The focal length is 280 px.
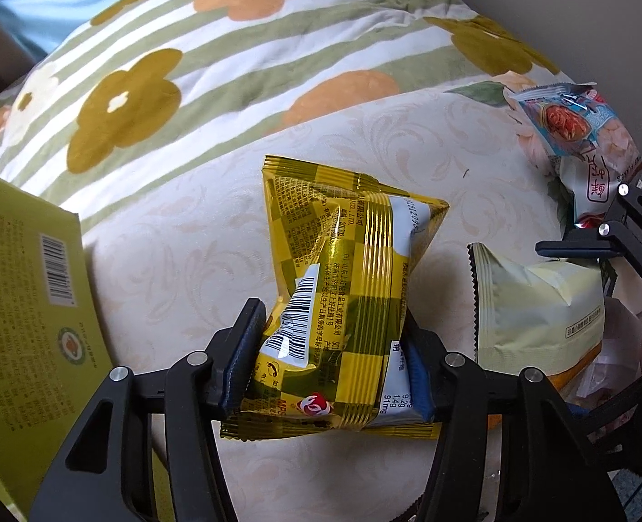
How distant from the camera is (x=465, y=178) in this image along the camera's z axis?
159 millimetres

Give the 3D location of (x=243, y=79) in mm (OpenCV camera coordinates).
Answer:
(-128, -290, 374)

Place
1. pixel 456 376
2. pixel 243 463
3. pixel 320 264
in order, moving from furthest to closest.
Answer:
pixel 243 463
pixel 320 264
pixel 456 376

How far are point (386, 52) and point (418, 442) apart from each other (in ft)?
1.555

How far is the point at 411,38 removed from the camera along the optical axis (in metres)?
0.341

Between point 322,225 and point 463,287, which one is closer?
point 322,225

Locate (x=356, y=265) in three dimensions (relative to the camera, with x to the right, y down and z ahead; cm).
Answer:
(1.1, 0.2, 8.9)

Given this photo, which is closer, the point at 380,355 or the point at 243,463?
the point at 380,355

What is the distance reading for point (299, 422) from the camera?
0.089 m

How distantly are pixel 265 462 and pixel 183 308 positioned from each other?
0.343ft

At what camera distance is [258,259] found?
15.1 centimetres

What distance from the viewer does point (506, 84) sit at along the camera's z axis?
0.174m

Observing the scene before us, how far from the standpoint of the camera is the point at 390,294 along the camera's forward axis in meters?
0.087

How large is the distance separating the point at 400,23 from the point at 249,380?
609mm

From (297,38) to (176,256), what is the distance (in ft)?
1.539

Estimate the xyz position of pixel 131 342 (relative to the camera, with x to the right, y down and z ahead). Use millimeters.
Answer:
(-118, 54, 142)

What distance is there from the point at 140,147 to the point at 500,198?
474 millimetres

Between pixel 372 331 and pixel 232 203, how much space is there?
0.113m

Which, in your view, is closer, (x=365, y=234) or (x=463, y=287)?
(x=365, y=234)

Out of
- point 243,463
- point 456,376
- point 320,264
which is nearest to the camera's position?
point 456,376

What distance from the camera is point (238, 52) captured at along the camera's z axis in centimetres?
38.2

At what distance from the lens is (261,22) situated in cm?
39.0

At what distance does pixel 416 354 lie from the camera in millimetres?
83
